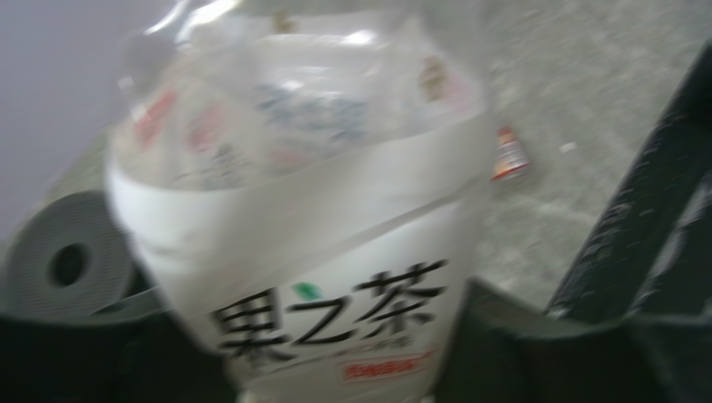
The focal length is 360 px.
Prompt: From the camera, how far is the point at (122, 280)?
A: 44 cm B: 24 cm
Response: A

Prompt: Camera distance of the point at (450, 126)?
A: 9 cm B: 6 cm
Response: B

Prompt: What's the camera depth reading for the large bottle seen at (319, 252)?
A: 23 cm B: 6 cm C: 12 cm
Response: B

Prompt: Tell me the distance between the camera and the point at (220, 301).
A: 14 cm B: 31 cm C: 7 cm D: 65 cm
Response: C

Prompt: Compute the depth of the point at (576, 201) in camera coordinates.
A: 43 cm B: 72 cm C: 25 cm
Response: A

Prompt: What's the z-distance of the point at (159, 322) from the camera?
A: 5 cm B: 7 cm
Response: B

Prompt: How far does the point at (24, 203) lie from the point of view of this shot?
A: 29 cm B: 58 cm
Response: B

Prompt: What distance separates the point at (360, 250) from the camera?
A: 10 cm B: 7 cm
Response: B

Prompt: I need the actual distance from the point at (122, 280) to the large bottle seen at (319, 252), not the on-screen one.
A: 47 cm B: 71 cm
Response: A

